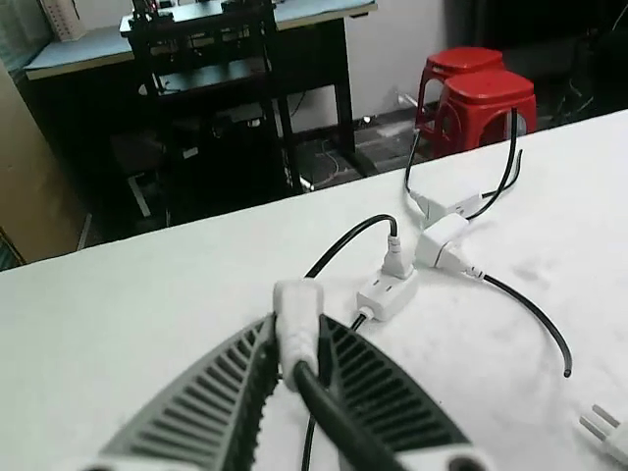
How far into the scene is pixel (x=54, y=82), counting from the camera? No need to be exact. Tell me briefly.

Approximately 1.5m.

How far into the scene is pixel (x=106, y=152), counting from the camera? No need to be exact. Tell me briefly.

Approximately 1.7m.

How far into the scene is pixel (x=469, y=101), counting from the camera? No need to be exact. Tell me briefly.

Approximately 1.5m.

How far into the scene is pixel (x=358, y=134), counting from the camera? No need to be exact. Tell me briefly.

Approximately 2.3m.

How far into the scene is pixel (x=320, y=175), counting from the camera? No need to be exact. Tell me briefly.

Approximately 2.0m.

